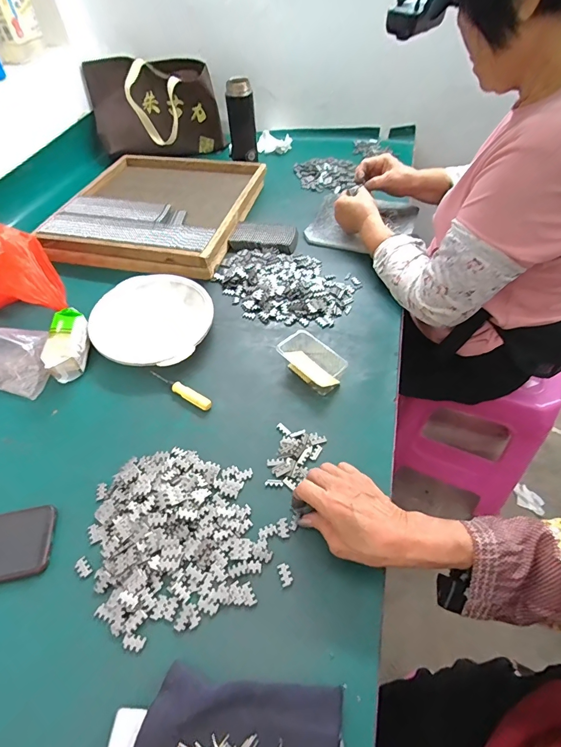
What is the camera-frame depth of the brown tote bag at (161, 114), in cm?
101.4
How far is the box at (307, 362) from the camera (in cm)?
57.6
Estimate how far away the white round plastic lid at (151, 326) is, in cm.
64.5
